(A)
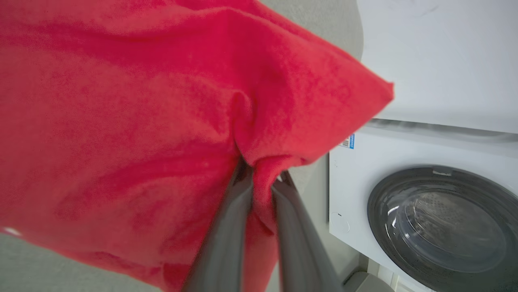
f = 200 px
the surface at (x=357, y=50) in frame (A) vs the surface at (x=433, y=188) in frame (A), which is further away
the surface at (x=433, y=188) in frame (A)
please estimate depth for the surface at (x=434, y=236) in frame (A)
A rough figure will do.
roughly 63cm
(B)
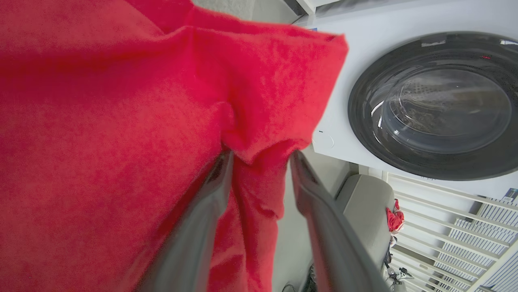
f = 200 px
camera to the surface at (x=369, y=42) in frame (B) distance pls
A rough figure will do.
roughly 42cm
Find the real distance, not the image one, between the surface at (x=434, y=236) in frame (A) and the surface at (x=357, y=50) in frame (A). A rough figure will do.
roughly 71cm
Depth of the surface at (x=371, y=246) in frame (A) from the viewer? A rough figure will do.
roughly 75cm
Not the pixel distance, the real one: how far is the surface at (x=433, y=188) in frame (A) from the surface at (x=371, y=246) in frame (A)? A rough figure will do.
roughly 33cm
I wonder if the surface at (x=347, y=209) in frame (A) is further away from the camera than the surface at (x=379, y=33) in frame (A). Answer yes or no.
yes
